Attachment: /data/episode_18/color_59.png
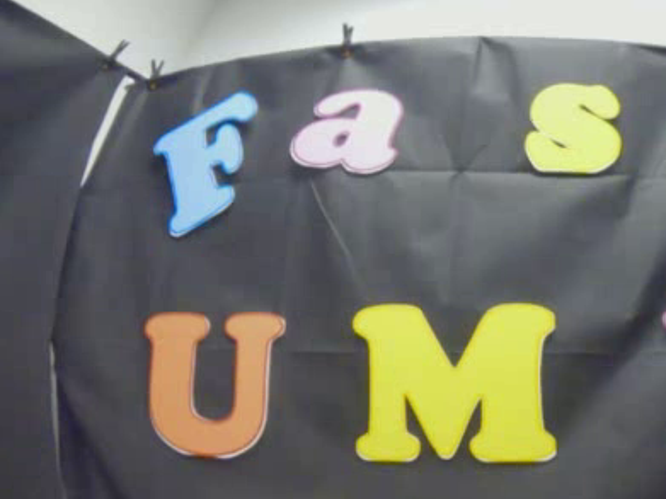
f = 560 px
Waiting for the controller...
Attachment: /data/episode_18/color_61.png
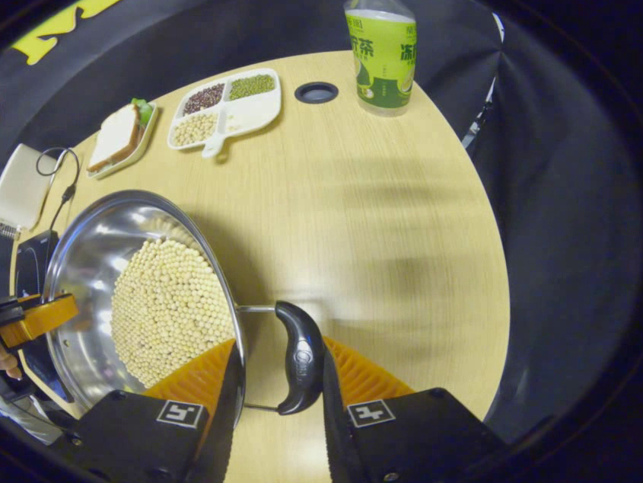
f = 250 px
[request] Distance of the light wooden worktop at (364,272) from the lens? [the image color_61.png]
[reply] approx. 197 millimeters
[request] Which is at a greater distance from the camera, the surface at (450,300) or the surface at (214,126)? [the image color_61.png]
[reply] the surface at (214,126)
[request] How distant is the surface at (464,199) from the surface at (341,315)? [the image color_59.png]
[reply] approx. 357 millimeters
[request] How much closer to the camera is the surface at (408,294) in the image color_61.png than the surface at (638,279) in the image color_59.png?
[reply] 741 millimeters
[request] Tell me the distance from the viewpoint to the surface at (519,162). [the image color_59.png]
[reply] approx. 1106 millimeters
